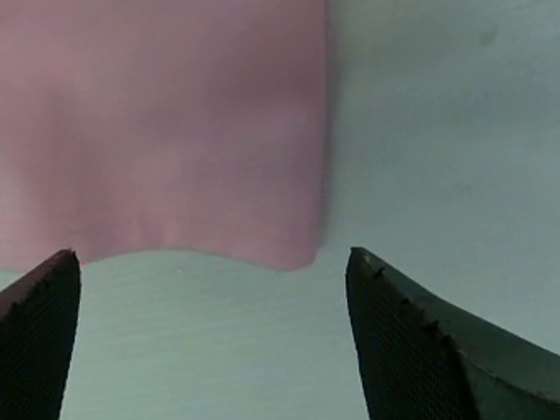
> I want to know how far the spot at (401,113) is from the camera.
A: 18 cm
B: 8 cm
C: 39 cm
A
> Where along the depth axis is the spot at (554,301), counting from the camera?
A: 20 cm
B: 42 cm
A
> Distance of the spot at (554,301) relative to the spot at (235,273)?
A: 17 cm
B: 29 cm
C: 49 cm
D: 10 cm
D
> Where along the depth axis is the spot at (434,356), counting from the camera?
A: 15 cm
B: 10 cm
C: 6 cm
B
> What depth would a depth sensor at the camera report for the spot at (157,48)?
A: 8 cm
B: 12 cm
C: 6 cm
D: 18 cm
D
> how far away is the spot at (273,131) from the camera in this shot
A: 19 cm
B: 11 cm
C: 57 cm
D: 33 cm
A
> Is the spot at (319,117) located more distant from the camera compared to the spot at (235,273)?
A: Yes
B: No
B
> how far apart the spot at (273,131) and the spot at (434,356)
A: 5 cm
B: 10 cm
B
